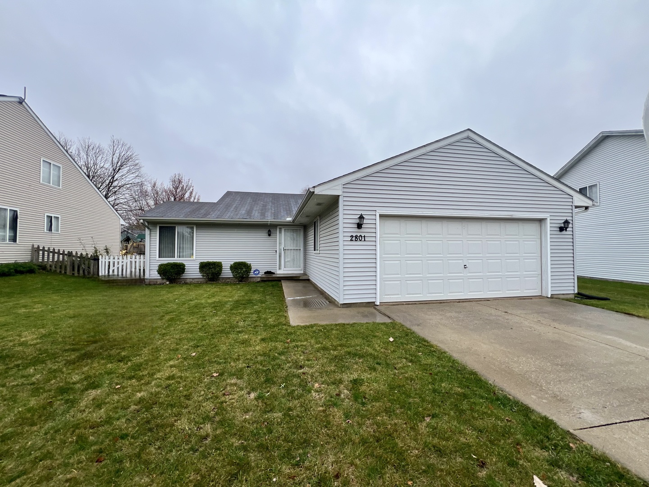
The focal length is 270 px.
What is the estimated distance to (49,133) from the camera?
13.2 m

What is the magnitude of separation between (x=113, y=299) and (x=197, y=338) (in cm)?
486

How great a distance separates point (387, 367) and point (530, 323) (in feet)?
11.2

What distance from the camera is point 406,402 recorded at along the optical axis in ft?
7.88

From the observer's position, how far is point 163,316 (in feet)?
17.9

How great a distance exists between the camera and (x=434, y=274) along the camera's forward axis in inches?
261

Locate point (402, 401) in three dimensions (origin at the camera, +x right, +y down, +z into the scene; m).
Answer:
(0.71, 1.44, 2.42)

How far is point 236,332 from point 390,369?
2586 millimetres

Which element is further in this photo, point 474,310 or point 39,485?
point 474,310

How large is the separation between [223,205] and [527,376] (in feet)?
40.6

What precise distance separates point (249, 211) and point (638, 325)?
11938 mm

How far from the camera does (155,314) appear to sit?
222 inches

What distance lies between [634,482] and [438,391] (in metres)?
1.25

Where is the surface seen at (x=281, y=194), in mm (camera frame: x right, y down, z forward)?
(-2507, -2845, 15289)

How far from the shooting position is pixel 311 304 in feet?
21.5

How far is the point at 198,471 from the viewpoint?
5.47 ft

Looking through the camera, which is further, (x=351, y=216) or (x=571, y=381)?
(x=351, y=216)

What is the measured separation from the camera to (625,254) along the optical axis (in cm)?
1102

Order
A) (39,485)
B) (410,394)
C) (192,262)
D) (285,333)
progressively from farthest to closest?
1. (192,262)
2. (285,333)
3. (410,394)
4. (39,485)

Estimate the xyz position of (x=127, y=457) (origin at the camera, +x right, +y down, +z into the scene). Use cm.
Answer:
(-132, 144, 178)

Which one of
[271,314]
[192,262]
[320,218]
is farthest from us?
[192,262]

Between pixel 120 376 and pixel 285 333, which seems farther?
pixel 285 333

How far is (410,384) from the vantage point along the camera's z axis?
8.87 feet
